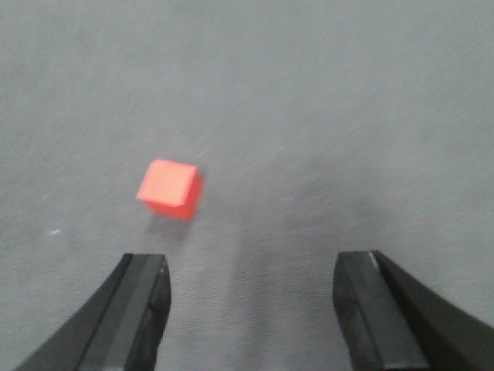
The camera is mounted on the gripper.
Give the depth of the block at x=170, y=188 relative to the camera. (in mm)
305 millimetres.

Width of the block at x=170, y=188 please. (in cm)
5.1 centimetres.

